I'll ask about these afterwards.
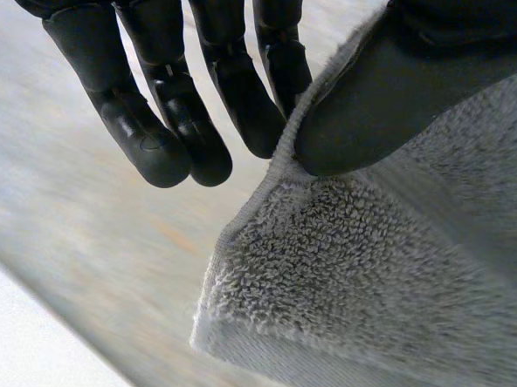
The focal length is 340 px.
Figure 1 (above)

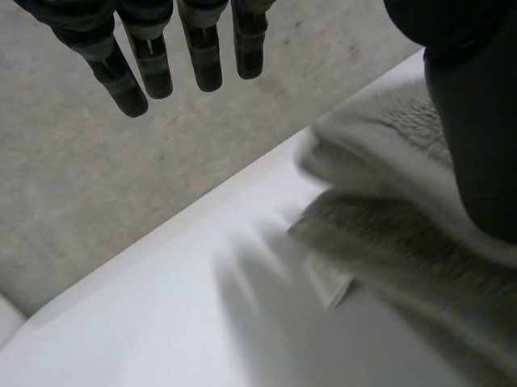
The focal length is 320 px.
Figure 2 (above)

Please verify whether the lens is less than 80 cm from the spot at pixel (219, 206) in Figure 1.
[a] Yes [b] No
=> [a] Yes
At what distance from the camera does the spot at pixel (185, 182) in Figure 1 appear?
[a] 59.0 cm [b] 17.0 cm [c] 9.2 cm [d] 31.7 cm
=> [a] 59.0 cm
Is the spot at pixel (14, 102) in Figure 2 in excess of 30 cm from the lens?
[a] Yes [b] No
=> [a] Yes
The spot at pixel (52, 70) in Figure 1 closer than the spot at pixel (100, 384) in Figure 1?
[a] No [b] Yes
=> [a] No
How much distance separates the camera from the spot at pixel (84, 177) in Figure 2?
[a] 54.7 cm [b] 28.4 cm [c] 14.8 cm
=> [a] 54.7 cm
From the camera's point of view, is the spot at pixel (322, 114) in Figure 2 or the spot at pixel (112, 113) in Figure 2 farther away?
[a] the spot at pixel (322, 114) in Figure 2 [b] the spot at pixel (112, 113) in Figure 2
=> [a] the spot at pixel (322, 114) in Figure 2
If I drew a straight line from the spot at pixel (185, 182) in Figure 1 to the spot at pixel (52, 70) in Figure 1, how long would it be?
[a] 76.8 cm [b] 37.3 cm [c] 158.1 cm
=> [b] 37.3 cm
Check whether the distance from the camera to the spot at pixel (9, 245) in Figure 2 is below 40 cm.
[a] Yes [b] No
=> [b] No
